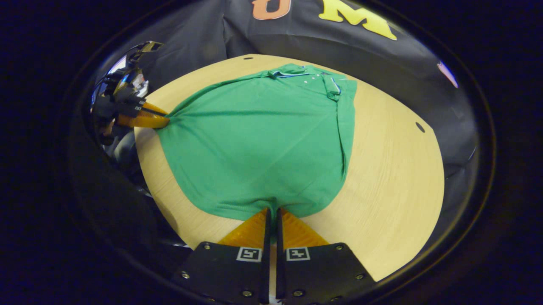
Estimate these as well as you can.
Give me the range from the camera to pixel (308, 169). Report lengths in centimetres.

16.7 centimetres

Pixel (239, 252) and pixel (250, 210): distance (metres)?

0.078 metres

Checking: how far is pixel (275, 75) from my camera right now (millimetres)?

318 millimetres

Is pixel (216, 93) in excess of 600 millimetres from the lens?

No

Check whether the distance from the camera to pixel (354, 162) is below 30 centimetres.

Yes

